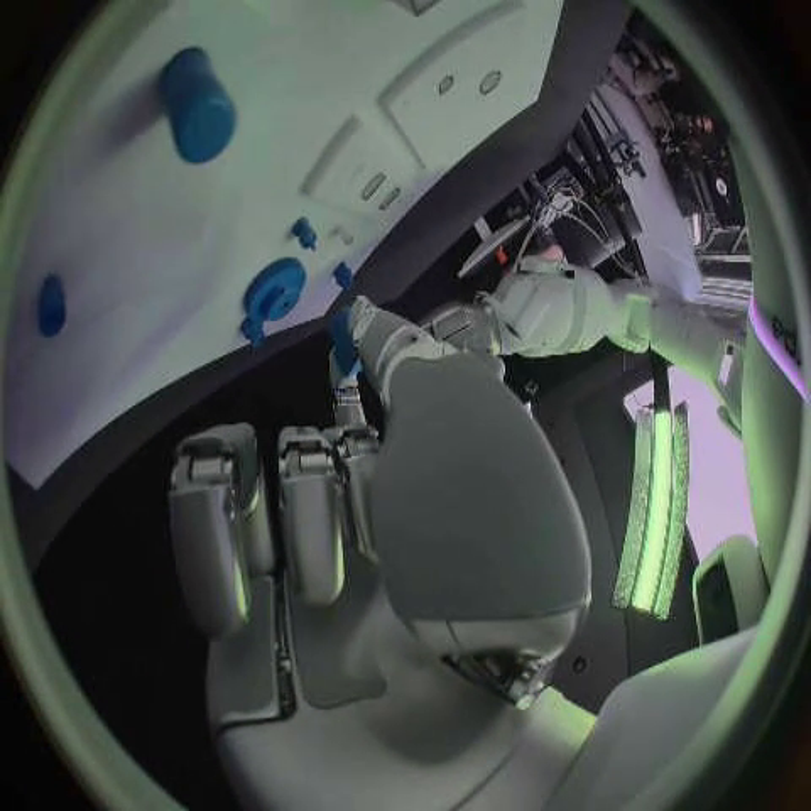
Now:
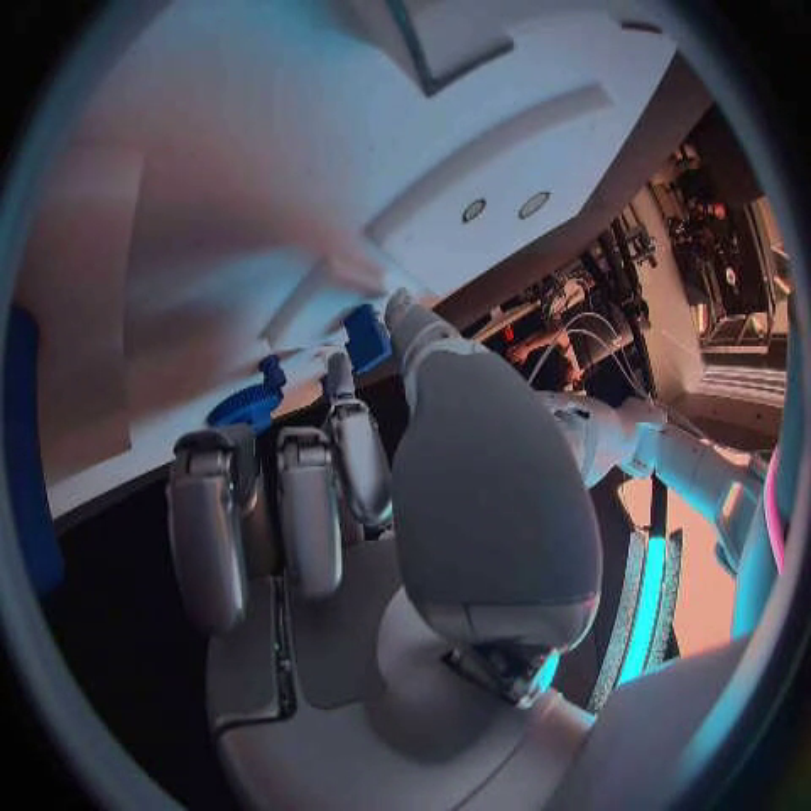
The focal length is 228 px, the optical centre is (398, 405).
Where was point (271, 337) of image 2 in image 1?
[310, 189]
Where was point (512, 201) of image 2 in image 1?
[473, 80]
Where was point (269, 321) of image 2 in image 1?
[308, 175]
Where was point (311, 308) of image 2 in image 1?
[341, 159]
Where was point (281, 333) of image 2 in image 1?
[318, 182]
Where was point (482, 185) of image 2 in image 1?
[448, 64]
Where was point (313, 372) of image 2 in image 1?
[330, 259]
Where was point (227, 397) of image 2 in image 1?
[263, 270]
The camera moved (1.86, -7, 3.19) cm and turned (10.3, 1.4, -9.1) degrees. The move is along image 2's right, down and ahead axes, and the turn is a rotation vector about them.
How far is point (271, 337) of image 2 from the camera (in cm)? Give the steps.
Same point in image 1: (310, 189)
Lens distortion: too large to triangulate
Estimated depth ≈ 9.9 cm
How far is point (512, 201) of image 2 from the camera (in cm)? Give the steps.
Same point in image 1: (473, 80)
Lens distortion: too large to triangulate
Estimated depth ≈ 9.0 cm
